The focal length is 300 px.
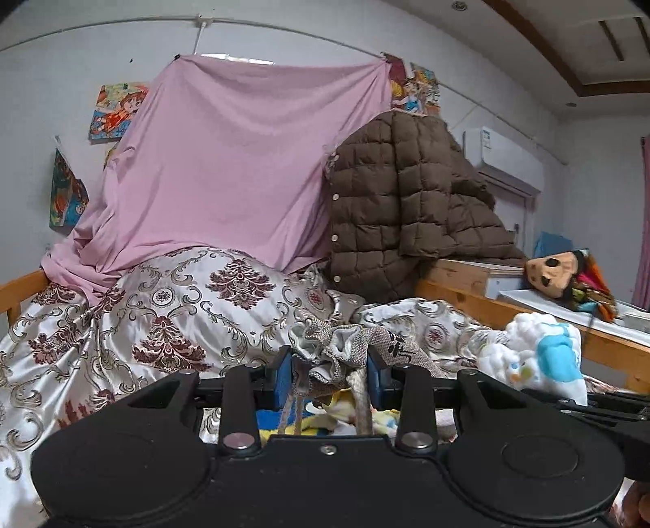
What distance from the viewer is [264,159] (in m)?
1.090

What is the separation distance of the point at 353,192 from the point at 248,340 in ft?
1.982

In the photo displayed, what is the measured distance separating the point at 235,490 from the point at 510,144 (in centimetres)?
215.2

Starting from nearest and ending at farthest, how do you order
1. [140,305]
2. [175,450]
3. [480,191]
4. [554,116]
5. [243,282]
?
[175,450] → [140,305] → [243,282] → [480,191] → [554,116]

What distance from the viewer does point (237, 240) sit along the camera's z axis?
1059 millimetres

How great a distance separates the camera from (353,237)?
991mm

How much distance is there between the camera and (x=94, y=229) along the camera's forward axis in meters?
0.667

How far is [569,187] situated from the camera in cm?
221.6

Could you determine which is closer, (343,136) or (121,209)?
(121,209)

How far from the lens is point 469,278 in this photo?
765mm

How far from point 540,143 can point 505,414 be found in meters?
2.944

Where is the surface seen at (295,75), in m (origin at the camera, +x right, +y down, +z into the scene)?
(-0.142, -0.881, 1.084)

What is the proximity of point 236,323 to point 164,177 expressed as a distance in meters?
0.662

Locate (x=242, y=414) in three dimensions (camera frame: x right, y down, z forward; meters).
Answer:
(-0.022, 0.035, 0.071)

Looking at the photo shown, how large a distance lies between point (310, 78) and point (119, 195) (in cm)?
91.1

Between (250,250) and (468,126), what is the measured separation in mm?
1530

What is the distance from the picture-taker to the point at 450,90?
150.2 cm

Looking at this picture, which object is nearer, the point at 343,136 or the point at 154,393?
the point at 154,393

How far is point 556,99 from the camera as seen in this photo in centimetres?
184.8

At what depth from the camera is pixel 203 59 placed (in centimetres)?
90.2

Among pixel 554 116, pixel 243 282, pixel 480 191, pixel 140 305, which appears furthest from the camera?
pixel 554 116

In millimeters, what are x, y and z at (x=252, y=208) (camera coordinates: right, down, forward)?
(-285, -268, 1094)

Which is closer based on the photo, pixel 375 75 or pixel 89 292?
pixel 89 292
